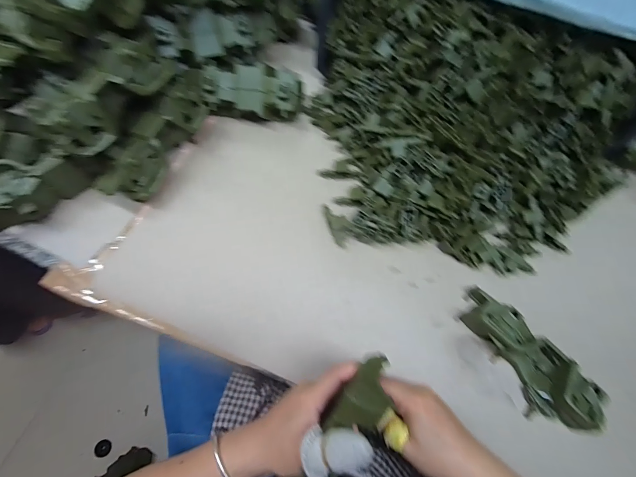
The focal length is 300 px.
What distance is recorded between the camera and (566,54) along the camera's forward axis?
1.446 ft

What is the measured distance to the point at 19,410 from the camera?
973 mm

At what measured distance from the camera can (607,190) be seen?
467mm

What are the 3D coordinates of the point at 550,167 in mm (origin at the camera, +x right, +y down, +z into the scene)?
(335, -102, 425)

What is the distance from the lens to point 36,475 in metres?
0.905

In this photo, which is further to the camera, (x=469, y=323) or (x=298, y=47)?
(x=298, y=47)

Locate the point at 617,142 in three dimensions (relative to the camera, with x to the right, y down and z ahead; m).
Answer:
(0.464, -0.149, 0.457)

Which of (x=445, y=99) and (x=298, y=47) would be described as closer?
(x=445, y=99)

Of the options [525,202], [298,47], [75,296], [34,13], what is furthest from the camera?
[298,47]

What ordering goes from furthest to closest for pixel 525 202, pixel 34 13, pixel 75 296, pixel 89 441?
1. pixel 89 441
2. pixel 525 202
3. pixel 75 296
4. pixel 34 13

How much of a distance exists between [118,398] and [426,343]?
42.56 inches

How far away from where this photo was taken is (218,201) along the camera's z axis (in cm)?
46.2

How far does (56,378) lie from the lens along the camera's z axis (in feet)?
3.321

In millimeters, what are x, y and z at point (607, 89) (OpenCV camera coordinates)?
(433, -223, 441)

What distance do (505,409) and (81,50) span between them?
0.679 m

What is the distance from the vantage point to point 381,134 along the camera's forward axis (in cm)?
43.6

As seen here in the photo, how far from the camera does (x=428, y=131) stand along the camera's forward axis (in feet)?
1.438

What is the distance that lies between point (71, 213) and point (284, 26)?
1.522ft

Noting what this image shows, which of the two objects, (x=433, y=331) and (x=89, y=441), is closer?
(x=433, y=331)

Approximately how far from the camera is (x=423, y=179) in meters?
0.420

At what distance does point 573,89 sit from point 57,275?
30.62 inches

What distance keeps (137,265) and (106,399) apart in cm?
89.7

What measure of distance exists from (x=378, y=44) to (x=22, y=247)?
59.8cm
